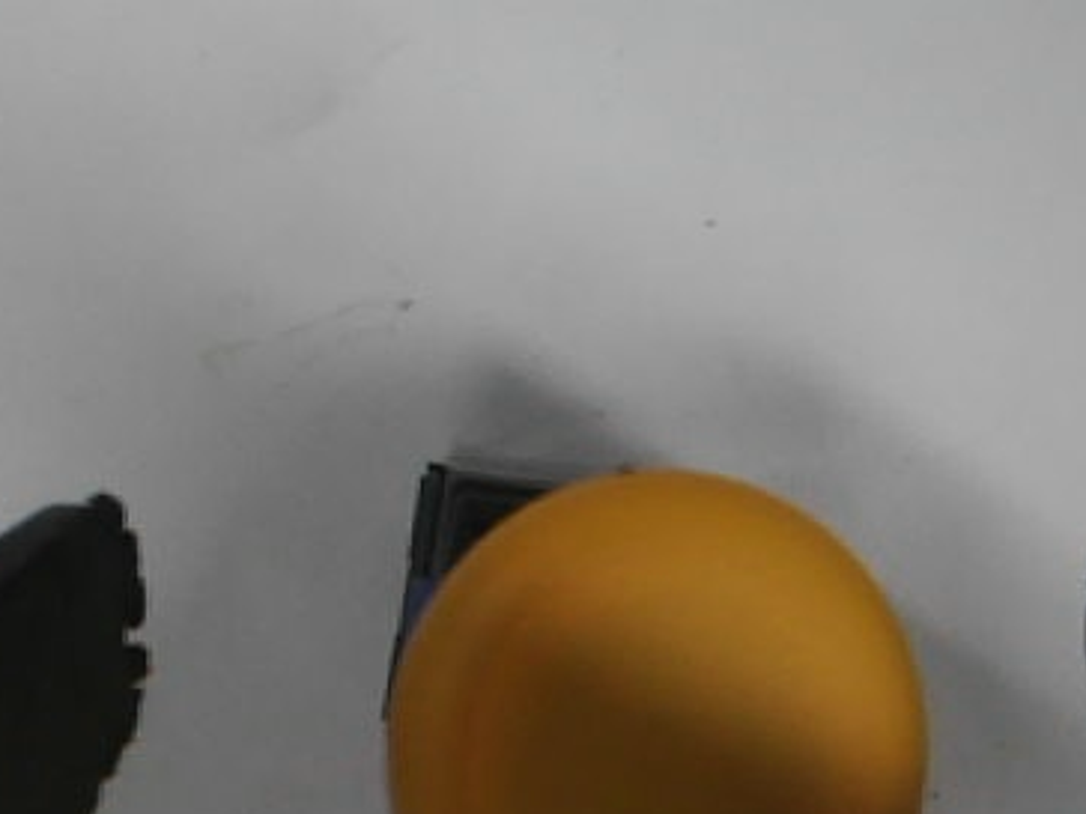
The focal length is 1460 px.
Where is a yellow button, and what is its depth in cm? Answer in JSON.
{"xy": [660, 740], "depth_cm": 10.3}
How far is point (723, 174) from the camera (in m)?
0.18
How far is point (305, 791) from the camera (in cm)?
17.1
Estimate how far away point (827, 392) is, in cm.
18.4
